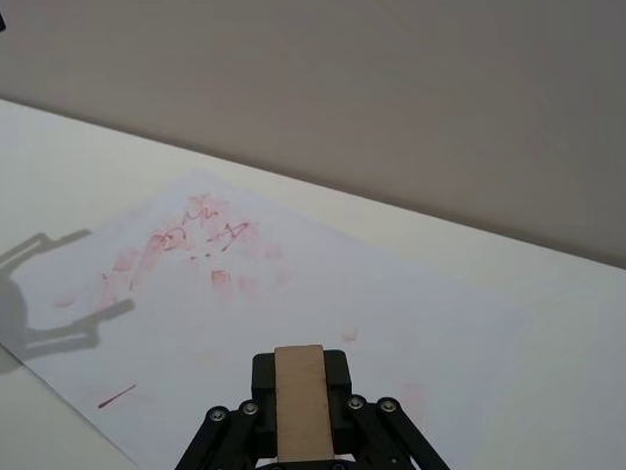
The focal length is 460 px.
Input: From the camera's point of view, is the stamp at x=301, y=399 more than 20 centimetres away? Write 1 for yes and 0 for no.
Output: 0
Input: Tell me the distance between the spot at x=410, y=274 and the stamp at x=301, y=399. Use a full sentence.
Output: Measured point to point, the spot at x=410, y=274 and the stamp at x=301, y=399 are 20.2 centimetres apart.
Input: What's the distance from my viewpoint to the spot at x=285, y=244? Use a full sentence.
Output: In camera coordinates, the spot at x=285, y=244 has a depth of 35.1 centimetres.
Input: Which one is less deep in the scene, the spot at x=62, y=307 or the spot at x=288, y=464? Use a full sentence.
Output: The spot at x=62, y=307 and the spot at x=288, y=464 differ in depth, and the closer of them is the spot at x=288, y=464.
